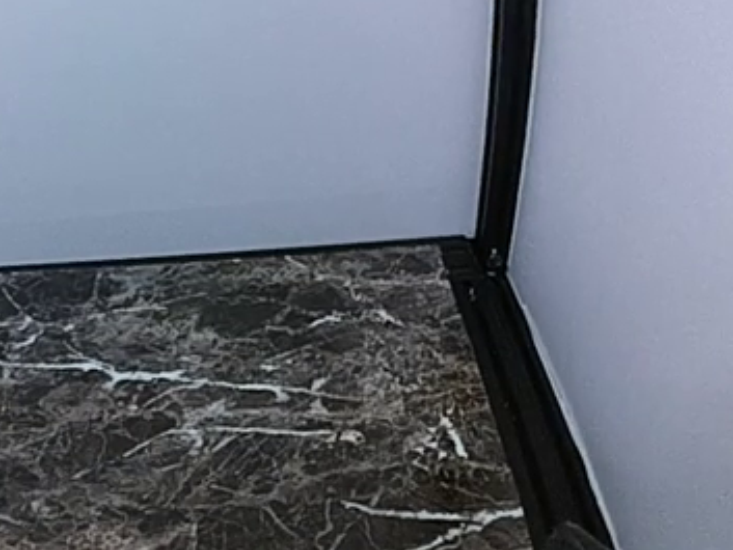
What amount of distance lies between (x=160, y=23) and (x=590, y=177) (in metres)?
0.358

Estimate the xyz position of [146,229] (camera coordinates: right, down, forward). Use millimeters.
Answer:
(-209, -43, 653)

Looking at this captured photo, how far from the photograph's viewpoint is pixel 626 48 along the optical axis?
41.6 cm

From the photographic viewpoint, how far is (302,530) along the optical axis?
0.429 meters

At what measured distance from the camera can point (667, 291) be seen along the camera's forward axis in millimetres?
399

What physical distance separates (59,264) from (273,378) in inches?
10.95

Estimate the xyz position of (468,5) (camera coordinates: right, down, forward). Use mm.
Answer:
(92, -224, 570)

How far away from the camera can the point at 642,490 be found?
43.0 cm

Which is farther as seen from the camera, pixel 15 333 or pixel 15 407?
pixel 15 333

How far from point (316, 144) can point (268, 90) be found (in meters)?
0.068

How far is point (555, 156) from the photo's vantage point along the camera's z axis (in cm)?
56.4

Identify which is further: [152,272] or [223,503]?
[152,272]

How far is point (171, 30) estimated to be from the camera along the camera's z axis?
1.783 ft

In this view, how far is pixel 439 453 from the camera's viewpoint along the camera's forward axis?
48.1 centimetres

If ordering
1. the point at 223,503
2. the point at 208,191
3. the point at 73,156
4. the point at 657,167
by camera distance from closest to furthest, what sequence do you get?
the point at 657,167
the point at 223,503
the point at 73,156
the point at 208,191

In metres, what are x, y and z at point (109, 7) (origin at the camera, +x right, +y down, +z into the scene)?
(-0.205, -0.218, 0.522)

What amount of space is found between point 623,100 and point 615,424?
21.6cm

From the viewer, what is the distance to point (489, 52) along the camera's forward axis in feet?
1.967

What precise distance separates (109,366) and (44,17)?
0.965 ft

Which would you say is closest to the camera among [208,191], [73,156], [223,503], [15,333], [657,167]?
[657,167]

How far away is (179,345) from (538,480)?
0.295m

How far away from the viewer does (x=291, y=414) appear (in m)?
0.505

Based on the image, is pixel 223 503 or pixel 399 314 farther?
pixel 399 314
